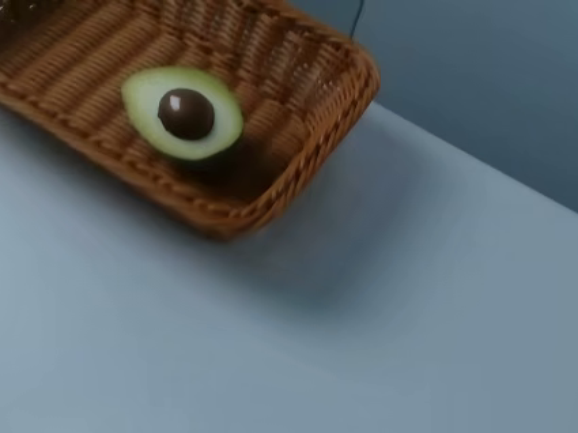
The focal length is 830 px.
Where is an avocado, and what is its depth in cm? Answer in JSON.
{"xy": [182, 109], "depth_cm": 52.8}
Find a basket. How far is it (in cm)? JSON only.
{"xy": [52, 60], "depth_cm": 59.7}
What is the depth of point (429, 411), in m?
0.525
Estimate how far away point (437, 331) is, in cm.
55.3
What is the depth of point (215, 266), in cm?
54.8
